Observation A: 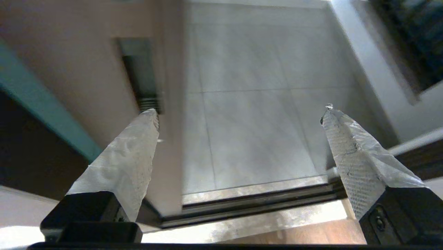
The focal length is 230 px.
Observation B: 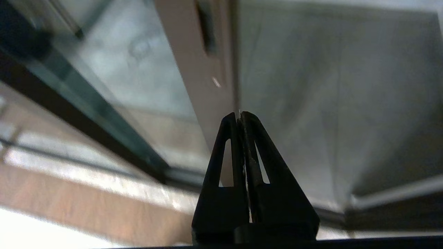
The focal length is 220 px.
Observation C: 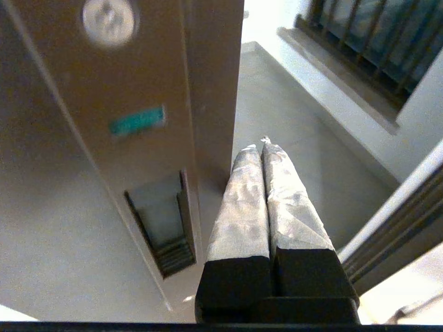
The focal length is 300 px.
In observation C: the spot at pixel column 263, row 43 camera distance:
1.88 m.
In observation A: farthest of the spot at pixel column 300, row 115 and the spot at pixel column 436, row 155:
The spot at pixel column 300, row 115.
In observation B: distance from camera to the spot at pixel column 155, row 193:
1.17 m.
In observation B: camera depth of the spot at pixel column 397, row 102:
1.24 m.
